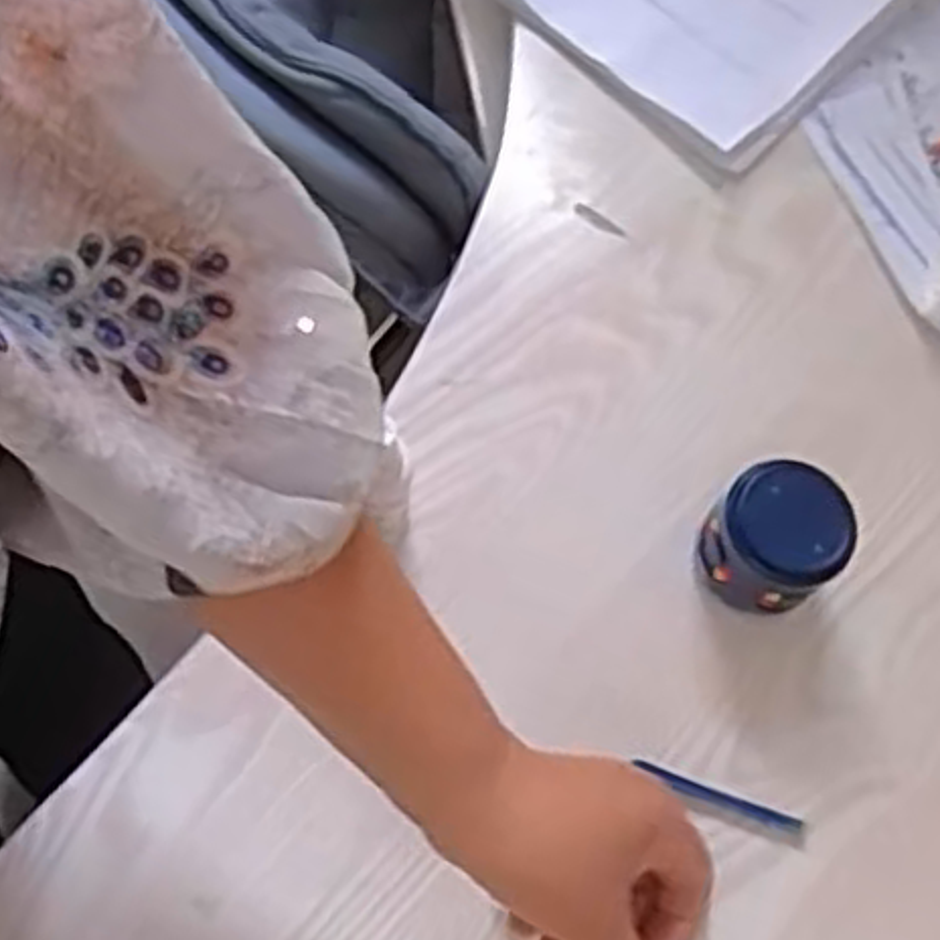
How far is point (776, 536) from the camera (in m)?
0.556
